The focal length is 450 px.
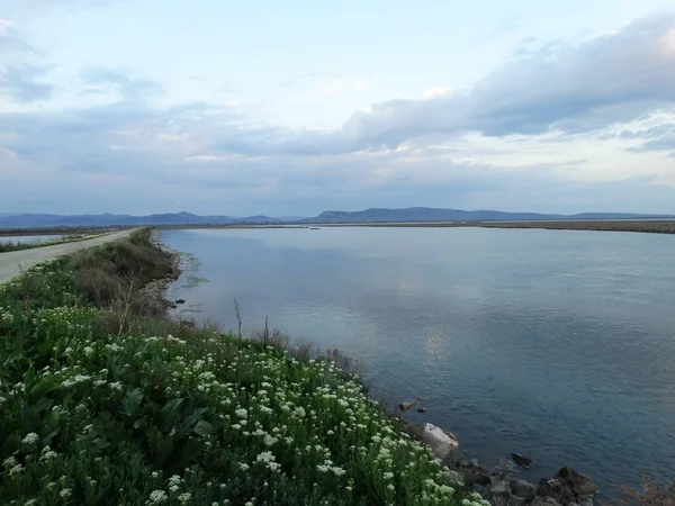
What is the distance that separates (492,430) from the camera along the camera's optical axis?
12578 mm

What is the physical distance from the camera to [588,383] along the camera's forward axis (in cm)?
1584

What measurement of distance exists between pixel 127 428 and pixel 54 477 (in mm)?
1230

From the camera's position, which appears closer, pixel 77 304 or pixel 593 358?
pixel 77 304

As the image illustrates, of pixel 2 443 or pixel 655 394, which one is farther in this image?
pixel 655 394

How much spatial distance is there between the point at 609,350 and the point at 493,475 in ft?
42.3

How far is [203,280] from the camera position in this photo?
4269cm

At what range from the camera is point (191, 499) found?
461 centimetres

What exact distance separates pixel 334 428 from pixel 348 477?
1.51 metres

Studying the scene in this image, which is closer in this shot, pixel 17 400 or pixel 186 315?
pixel 17 400

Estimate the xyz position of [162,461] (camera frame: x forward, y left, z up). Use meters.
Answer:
(5.34, 2.06, -2.46)

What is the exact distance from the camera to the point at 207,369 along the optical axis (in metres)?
9.04

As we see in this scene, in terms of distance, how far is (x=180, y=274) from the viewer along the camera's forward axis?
4650 cm

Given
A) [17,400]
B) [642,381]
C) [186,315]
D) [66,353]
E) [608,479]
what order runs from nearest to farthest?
1. [17,400]
2. [66,353]
3. [608,479]
4. [642,381]
5. [186,315]

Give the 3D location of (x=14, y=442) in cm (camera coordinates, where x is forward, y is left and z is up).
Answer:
(500, 357, -209)

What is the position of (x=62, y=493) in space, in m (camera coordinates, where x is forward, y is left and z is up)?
(4.12, 2.50, -2.18)

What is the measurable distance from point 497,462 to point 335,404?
491 centimetres

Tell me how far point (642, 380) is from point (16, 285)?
2228 cm

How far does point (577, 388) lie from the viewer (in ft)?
50.8

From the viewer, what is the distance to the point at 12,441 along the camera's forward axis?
16.4 feet

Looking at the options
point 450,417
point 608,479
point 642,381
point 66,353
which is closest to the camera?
point 66,353

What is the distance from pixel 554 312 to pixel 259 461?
25.9 m

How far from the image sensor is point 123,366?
7484 millimetres
